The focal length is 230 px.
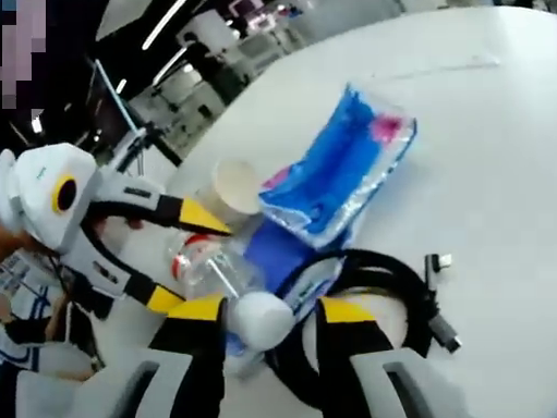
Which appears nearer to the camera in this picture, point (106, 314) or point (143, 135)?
point (106, 314)

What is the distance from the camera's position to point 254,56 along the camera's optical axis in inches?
96.64

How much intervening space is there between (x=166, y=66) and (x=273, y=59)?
353.1 cm

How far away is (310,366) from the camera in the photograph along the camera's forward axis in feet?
0.41

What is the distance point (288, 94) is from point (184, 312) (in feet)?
1.68

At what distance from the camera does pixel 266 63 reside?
2.54 m

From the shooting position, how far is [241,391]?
0.14 metres

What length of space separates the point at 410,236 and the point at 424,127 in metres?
0.13

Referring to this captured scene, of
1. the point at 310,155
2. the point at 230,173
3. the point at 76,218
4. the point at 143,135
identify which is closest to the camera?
the point at 76,218

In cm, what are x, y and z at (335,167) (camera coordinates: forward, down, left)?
(17.9, -3.3, -4.6)

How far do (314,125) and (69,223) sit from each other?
32.2 centimetres

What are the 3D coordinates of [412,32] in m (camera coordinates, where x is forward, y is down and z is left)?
(0.383, -0.443, -0.352)

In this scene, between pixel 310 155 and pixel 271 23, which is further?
pixel 271 23

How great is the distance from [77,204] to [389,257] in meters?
0.22

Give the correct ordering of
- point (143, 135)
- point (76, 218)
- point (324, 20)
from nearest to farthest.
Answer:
point (76, 218) → point (143, 135) → point (324, 20)

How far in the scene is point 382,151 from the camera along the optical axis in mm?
163

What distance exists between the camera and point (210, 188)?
20.8 cm

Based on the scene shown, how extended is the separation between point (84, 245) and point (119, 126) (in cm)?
53.3

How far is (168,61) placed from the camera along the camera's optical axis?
4263 millimetres

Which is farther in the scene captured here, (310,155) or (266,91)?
(266,91)

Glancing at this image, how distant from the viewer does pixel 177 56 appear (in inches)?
167.20

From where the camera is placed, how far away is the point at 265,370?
140 mm

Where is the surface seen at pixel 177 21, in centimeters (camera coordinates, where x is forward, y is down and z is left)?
(369.6, -441.7, 234.5)
